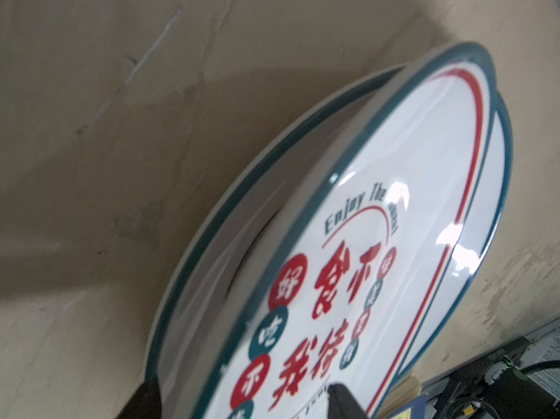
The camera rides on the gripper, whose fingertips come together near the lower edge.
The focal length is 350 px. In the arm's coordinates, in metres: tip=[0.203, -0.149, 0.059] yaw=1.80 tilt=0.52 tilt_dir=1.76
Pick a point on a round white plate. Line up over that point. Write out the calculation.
Round white plate: pixel (343, 291)
Spot straight below the gripper: (231, 389)
Error right in the picture: about 0.056 m
Error up in the picture: about -0.002 m
Picture right, in the arm's axes = (cos(yaw), sin(yaw)) = (cos(1.80), sin(1.80)) = (-0.227, 0.974)
Picture up, in the arm's axes = (-sin(yaw), cos(yaw)) = (-0.974, -0.227)
Move = error right * picture right + error up * picture up = 0.056 * (-0.227, 0.974) + (-0.002) * (-0.974, -0.227) = (-0.011, 0.055) m
New position = tip + move = (0.203, -0.149) + (-0.011, 0.055) = (0.192, -0.094) m
Distance to move = sqrt((-0.011)^2 + 0.055^2) = 0.056 m
Lined up already (within 0.02 m)? 0.056 >= 0.02, so no
